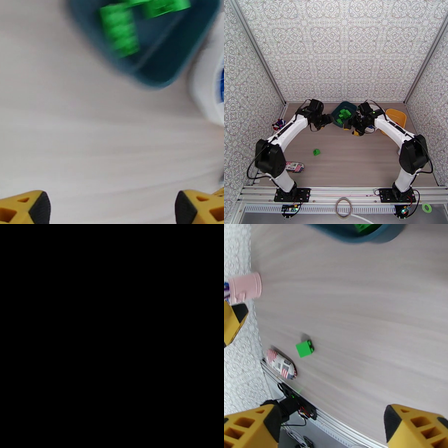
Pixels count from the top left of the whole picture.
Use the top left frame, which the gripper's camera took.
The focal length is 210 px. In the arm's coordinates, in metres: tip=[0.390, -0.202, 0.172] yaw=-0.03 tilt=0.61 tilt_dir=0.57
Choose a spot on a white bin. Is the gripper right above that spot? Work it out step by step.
White bin: at (205, 78)
Where the gripper would land: (36, 129)
Gap right in the image ≈ 0.246 m
Gap up in the image ≈ 0.059 m
Image right, in the arm's axes = (cos(yaw), sin(yaw)) = (cos(-0.03), sin(-0.03)) = (1.000, -0.030)
Image up, in the arm's axes = (-sin(yaw), cos(yaw)) = (0.030, 1.000)
Move = gap right × image right + gap up × image up = 0.246 × (1.000, -0.030) + 0.059 × (0.030, 1.000) = (0.248, 0.052) m
New position = tip + move = (0.390, -0.202) + (0.248, 0.052) = (0.638, -0.150) m
Length of the move = √(0.248² + 0.052²) = 0.253 m
Lined up (within 0.02 m)? 0.253 ≥ 0.02, so no
